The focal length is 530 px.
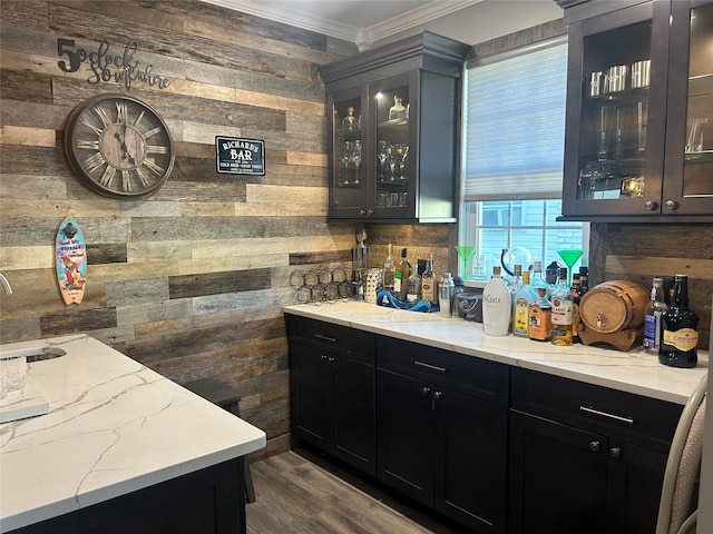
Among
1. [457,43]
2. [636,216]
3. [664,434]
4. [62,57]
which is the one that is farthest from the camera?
[457,43]

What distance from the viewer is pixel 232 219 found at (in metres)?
3.03

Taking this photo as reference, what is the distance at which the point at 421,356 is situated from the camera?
2.45 metres

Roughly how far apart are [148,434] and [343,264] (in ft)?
7.66

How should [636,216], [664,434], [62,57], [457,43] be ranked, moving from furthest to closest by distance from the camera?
[457,43] → [62,57] → [636,216] → [664,434]

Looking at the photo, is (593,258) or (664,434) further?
(593,258)

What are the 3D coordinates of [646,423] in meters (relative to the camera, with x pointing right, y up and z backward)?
(0.95, -0.51, -1.73)

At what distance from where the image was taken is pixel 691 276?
2176mm

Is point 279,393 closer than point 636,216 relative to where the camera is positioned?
No

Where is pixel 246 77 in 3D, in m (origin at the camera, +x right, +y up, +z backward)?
(-0.63, 1.09, -3.04)

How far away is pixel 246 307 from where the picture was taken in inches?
123

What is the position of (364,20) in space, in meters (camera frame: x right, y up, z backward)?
(0.05, 1.55, -3.32)

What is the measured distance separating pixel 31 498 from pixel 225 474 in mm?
424

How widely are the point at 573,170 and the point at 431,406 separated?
47.3 inches

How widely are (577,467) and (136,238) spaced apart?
88.3 inches

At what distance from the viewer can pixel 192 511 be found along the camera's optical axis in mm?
1297

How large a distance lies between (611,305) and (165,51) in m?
2.44

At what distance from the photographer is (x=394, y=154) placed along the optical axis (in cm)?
304

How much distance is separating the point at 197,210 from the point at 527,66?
75.1 inches

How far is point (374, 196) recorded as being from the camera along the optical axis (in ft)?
10.3

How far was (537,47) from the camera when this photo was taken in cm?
266

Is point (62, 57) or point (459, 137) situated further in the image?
point (459, 137)

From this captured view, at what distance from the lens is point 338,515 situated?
8.60ft
